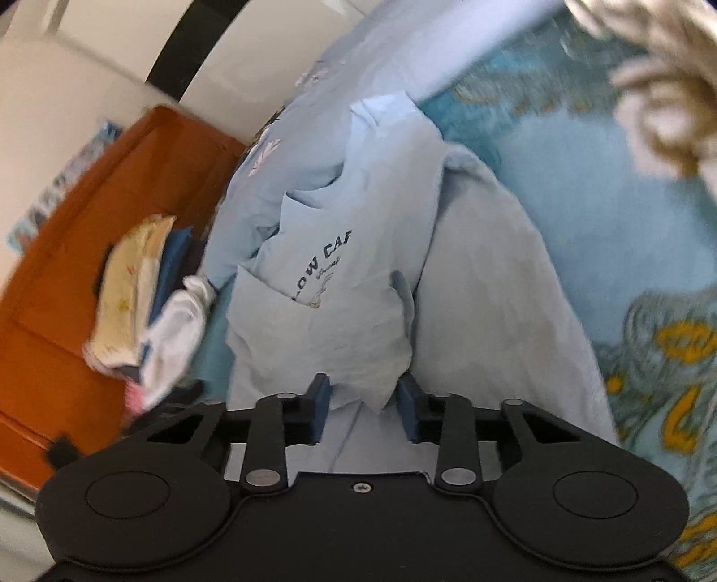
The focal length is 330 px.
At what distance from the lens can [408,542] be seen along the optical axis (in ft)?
0.136

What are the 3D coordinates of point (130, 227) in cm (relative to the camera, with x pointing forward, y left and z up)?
(94.5, 82.3, 25.4)

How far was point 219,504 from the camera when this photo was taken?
4.7 centimetres

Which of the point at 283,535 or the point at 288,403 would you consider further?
the point at 288,403

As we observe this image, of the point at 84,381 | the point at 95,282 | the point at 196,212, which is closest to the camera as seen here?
the point at 84,381

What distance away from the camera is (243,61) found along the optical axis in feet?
4.786

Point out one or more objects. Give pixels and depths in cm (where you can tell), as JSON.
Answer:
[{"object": "wooden headboard", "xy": [112, 215], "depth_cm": 90.6}, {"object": "light blue shirt", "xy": [359, 287]}]

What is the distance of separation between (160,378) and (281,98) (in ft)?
5.497

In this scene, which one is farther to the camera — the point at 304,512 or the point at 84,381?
the point at 84,381

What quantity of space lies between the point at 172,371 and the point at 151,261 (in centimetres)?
34.5

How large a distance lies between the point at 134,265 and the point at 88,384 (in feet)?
1.231

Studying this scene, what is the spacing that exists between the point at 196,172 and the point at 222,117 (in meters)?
0.729

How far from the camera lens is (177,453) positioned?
59mm

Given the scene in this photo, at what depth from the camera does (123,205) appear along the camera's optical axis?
3.118 ft

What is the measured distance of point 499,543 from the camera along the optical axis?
0.039m

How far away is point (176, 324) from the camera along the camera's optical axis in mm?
581

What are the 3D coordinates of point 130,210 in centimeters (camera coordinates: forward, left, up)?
(96.7, 85.0, 32.3)

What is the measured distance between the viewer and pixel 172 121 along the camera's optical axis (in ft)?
4.223
